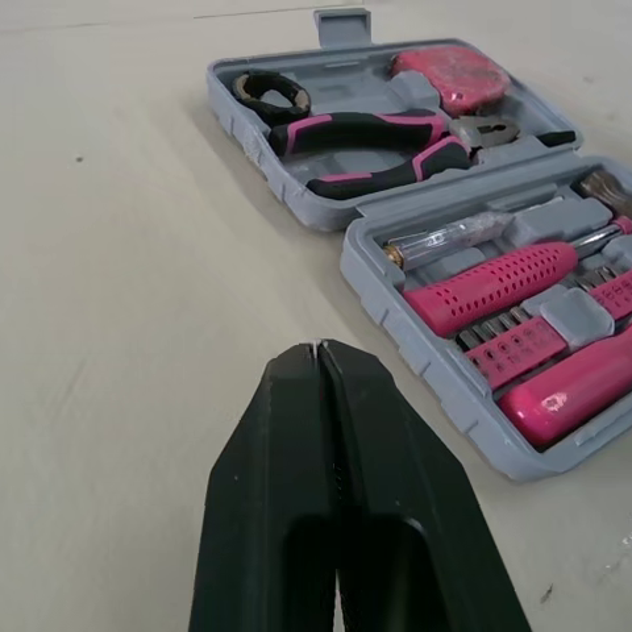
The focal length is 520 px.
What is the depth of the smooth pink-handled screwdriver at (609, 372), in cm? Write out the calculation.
Real span ≈ 2.1 cm
Edge pixels: (591, 344), (623, 394)
Span in pixels = √((623 − 591)² + (394 − 344)²) = 59 px
Depth = focal length × real span / span in pixels = 520 × 2.1 / 59 = 18.5 cm
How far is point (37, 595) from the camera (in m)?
0.13
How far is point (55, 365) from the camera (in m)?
0.17
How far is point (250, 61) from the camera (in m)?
0.28
